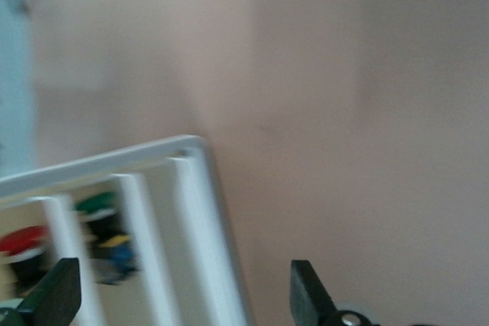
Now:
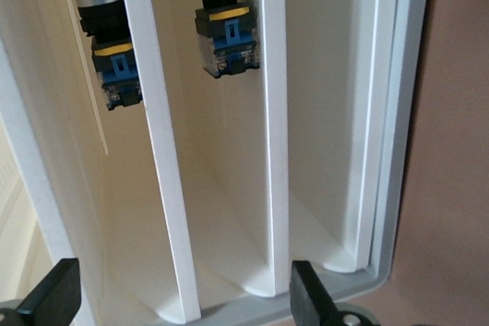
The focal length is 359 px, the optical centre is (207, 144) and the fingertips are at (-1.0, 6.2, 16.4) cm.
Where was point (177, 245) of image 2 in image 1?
out of view
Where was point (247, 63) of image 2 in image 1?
[132, 269]
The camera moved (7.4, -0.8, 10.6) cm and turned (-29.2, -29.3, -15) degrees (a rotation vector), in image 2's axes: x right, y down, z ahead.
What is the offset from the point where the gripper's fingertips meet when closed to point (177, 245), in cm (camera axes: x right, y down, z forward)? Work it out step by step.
In image 1: out of view, so can't triangulate
Depth by eye ≈ 21.0 cm
Right of the camera = (x - centre x) × depth / focal length = (177 - 207) × 21.0 / 359 = -1.8 cm
Down from the camera = (y - centre y) × depth / focal length = (245 - 144) × 21.0 / 359 = 5.9 cm
From the fingertips = (right, down, depth) - fingertips = (-1.8, 5.9, 21.0) - (-1.0, 6.2, 16.4) = (-0.8, -0.3, 4.6) cm
Between the fingers? no
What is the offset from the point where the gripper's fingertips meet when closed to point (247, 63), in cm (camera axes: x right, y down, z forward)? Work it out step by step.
In image 1: (132, 269)
Lens distortion: small
With the camera's turn undone = (132, 269) rotated by (29.2, 29.3, 15) degrees = (317, 81)
Shift in x = 317 - 247 = 70 px
Pixels from centre = 317 - 207 = 110 px
Depth = (focal length × move right - pixels from centre × move ahead) / shift = (359 × 7.4 - 110 × 10.6) / 70 = (2656.6 - 1166) / 70 = 1490.6 / 70 = 21.3 cm
Right of the camera = (x - centre x) × depth / focal length = (247 - 207) × 21.3 / 359 = 2.4 cm
Down from the camera = (y - centre y) × depth / focal length = (63 - 144) × 21.3 / 359 = -4.8 cm
From the fingertips = (right, down, depth) - fingertips = (2.4, -4.8, 21.3) - (-1.0, 6.2, 16.4) = (3.4, -11.0, 4.9) cm
Between the fingers? no
